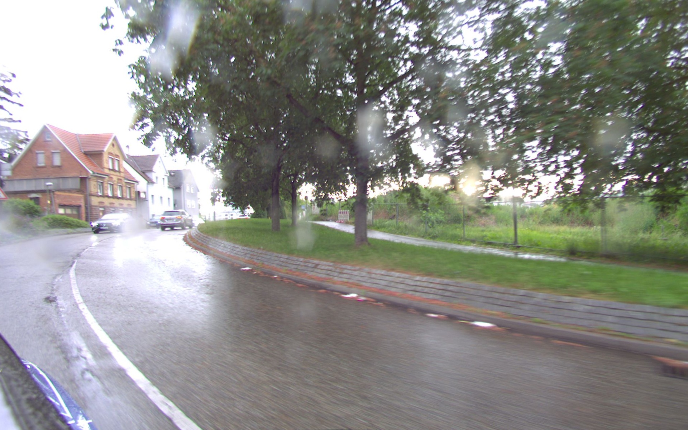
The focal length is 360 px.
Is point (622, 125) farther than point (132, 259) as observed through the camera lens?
No

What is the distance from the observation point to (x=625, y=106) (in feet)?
24.0

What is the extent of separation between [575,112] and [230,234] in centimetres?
1277

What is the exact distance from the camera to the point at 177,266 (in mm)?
10407

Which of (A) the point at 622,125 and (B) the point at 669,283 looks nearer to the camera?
(B) the point at 669,283

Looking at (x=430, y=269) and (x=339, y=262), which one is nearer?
(x=430, y=269)

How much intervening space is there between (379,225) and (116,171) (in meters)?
32.6

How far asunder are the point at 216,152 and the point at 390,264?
16.7m

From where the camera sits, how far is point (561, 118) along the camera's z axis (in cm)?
636

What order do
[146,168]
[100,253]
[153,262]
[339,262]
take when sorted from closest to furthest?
[339,262] < [153,262] < [100,253] < [146,168]

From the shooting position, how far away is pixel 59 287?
7.60 metres

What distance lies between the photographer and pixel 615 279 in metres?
5.23

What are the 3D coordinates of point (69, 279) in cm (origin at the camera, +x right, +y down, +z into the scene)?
(-632, 150, 839)

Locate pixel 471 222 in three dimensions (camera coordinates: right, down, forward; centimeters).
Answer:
(848, 56, 2280)

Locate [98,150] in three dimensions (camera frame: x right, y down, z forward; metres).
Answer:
(-25.94, -6.64, 38.54)

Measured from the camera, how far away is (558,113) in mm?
6402

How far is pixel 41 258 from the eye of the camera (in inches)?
474

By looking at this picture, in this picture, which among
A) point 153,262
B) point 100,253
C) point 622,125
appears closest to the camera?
point 622,125

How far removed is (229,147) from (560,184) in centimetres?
1645

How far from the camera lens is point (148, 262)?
11.1m

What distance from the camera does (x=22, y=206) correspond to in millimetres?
28854

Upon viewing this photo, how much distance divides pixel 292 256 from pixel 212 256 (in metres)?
4.51

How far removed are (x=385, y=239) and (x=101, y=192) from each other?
35.3m
